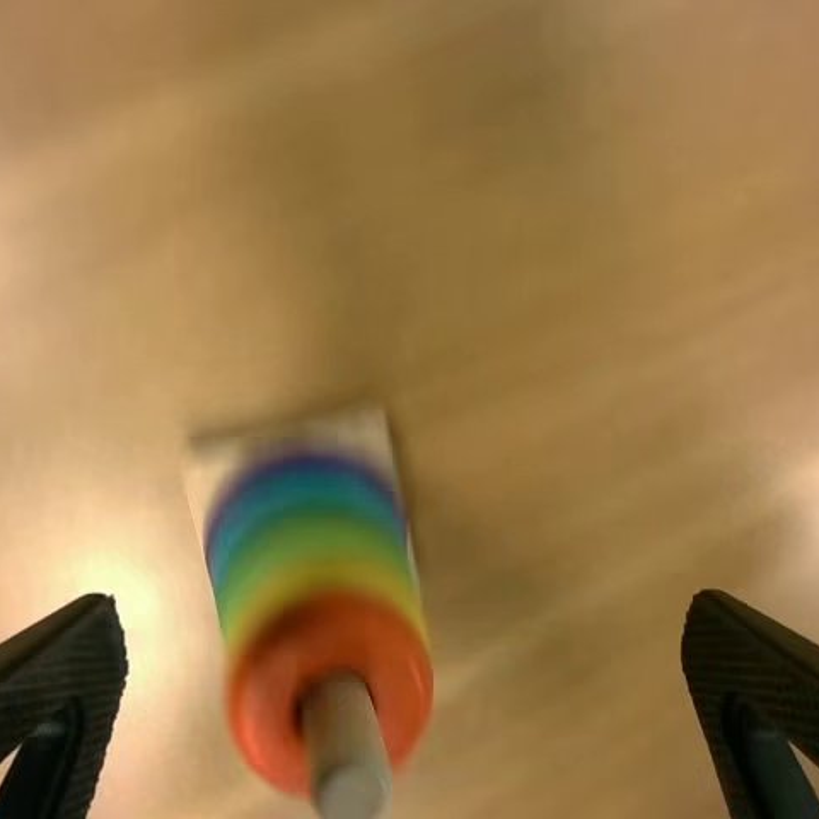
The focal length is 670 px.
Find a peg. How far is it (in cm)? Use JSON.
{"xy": [345, 751], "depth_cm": 11.7}
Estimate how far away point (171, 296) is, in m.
0.275
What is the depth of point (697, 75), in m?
0.312
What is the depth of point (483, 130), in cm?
29.4
